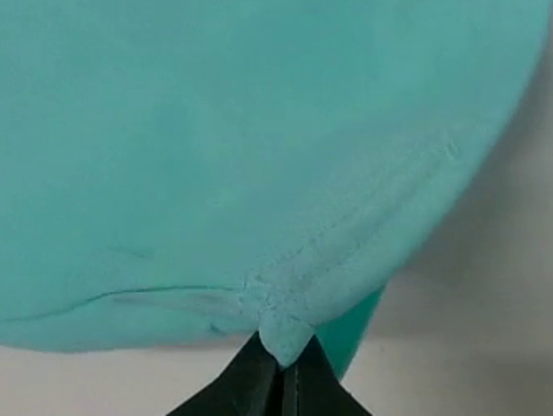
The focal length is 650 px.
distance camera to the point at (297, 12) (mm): 218
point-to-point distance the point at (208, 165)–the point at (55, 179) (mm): 67
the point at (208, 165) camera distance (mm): 237
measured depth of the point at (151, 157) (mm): 245
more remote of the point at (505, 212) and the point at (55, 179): point at (55, 179)
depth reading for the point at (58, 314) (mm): 263
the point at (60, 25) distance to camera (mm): 251
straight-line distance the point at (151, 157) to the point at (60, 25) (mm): 59
